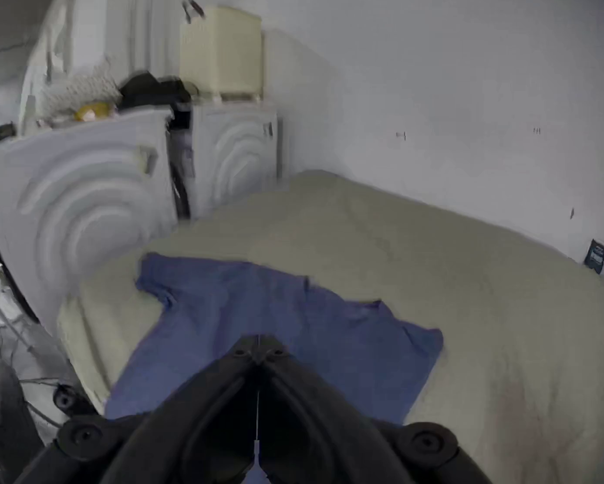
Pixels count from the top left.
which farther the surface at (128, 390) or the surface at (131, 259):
the surface at (131, 259)
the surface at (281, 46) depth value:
103.1cm
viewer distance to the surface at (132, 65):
97.8cm
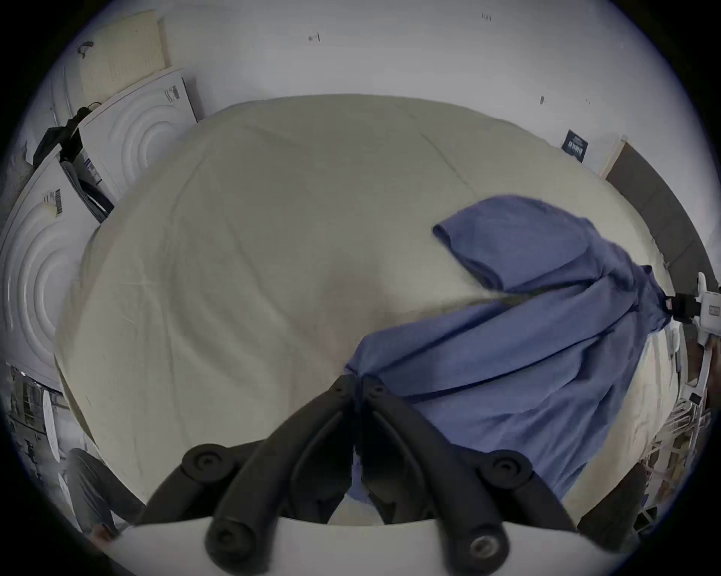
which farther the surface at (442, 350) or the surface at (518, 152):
the surface at (518, 152)
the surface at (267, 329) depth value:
15.6cm
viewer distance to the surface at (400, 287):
17.3cm
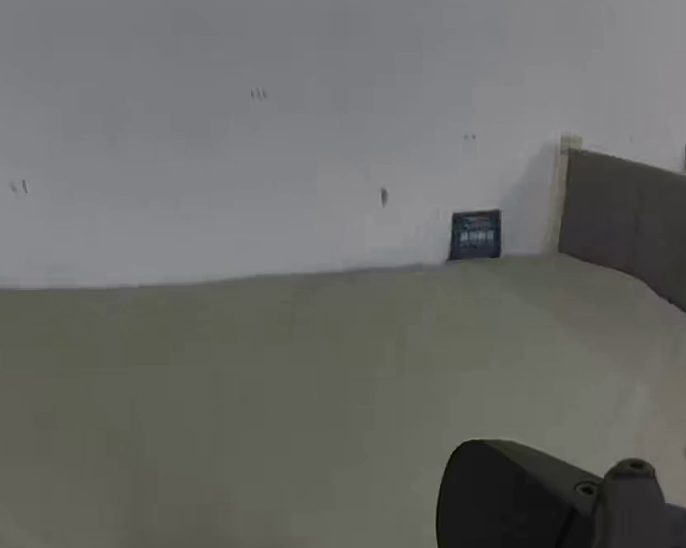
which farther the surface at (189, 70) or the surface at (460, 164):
the surface at (460, 164)
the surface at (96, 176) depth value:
102.3cm
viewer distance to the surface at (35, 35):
85.1cm
